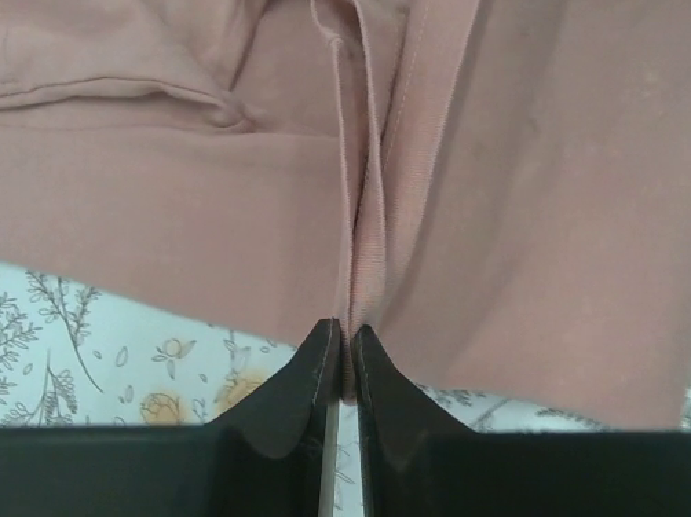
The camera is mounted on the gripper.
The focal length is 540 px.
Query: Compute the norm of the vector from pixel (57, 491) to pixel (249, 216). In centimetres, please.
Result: Just about 20.3 centimetres.
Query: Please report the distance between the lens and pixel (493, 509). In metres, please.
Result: Roughly 0.031 metres.
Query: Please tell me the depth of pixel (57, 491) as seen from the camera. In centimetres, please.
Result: 3.0 centimetres or so.
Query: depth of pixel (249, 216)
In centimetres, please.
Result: Depth: 23.0 centimetres.
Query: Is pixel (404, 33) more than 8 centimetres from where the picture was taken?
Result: Yes
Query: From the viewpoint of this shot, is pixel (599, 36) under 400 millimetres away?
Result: Yes
